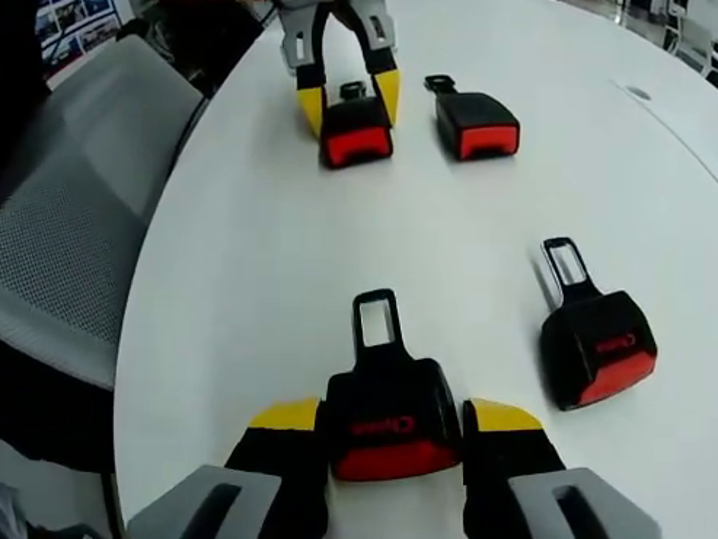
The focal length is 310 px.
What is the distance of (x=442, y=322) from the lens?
145 millimetres

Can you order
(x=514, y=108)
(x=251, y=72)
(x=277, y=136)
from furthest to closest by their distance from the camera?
(x=251, y=72) > (x=277, y=136) > (x=514, y=108)

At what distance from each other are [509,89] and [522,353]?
0.278 m

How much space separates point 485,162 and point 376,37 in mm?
141

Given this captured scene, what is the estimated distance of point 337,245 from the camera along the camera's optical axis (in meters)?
0.184

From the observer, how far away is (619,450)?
0.086 meters

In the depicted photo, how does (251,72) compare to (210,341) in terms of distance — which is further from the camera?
(251,72)

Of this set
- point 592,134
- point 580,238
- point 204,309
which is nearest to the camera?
point 580,238

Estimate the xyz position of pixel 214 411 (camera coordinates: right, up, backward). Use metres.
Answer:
(-0.079, -0.076, -0.141)

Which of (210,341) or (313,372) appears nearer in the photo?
(313,372)

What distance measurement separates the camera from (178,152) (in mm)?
349

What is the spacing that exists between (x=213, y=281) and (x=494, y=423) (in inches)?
7.13

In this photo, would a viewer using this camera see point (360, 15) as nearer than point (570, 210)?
No

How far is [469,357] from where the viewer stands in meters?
0.132

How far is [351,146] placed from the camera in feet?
0.676

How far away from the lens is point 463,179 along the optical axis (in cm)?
19.4

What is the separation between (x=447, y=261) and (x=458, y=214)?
1.37 inches

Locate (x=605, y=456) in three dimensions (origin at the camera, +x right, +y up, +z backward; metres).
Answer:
(0.110, -0.087, -0.087)

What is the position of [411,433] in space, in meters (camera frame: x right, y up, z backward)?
(0.017, -0.057, -0.096)

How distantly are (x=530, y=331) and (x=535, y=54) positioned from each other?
1.430 ft

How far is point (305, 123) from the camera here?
0.280m

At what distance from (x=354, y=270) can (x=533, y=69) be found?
360 millimetres

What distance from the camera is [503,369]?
12.5 centimetres
